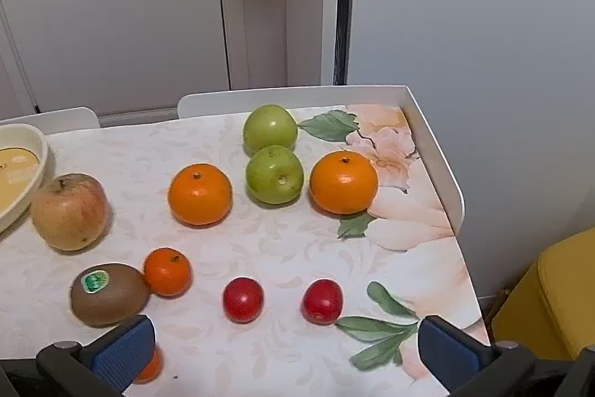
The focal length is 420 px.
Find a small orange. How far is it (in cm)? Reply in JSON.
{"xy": [167, 272], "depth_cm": 31.4}
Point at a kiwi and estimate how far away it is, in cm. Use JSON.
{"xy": [110, 295], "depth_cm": 29.5}
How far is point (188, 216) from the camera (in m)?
0.364
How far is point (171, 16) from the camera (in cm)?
119.7
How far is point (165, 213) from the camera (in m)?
0.394
